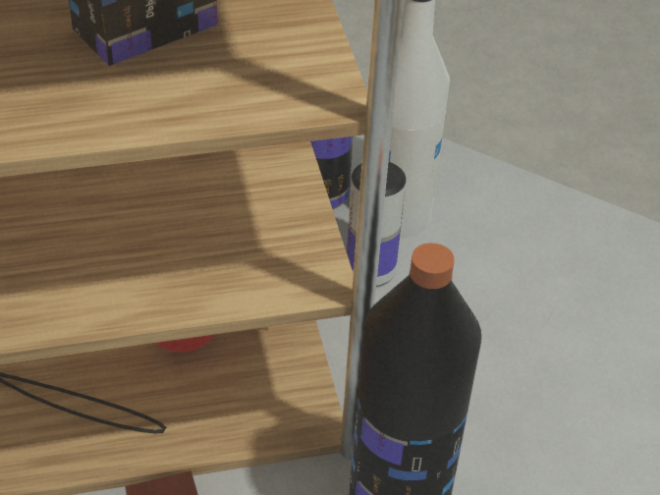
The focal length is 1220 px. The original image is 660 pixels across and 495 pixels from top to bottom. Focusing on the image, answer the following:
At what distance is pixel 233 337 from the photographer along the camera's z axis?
3.905 ft

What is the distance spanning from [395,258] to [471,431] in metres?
0.205

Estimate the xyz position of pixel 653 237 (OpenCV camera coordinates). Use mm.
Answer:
(350, -11, 1330)

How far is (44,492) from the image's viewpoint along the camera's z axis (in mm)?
1059

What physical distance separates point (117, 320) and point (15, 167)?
0.628 ft

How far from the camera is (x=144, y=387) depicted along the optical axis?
1.142 meters

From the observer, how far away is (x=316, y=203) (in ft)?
3.458

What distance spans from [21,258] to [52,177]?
101mm

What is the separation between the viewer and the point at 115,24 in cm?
85.1

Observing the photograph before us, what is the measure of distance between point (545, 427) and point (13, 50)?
59.3cm

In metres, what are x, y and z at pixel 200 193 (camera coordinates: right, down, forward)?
(-0.112, -0.046, 1.057)

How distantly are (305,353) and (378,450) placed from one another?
235mm

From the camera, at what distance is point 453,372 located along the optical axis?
88.6 centimetres

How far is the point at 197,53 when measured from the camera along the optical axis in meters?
0.887

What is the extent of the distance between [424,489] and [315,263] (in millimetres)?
203

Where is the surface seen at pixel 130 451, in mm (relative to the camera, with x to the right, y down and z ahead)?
(-179, 183, 1091)

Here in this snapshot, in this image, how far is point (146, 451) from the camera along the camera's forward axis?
42.98 inches

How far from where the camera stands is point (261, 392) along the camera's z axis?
1144 mm
